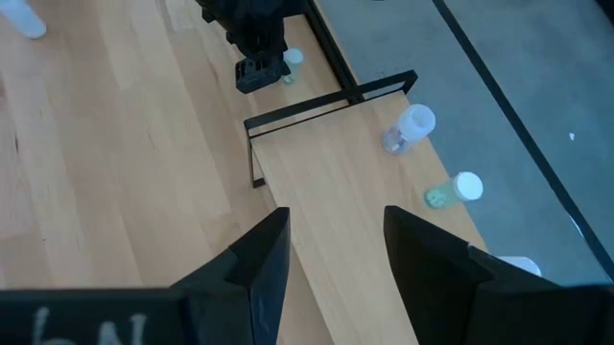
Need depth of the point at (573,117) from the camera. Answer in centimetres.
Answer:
I'd say 171.3 centimetres.
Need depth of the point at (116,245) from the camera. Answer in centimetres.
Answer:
I'd say 40.9 centimetres.
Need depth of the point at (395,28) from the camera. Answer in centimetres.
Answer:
I'd say 168.7 centimetres.
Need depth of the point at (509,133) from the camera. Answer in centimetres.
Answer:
I'd say 161.1 centimetres.
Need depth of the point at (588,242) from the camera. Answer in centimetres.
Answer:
I'd say 149.7 centimetres.
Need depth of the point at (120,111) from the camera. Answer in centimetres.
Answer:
I'd say 46.3 centimetres.
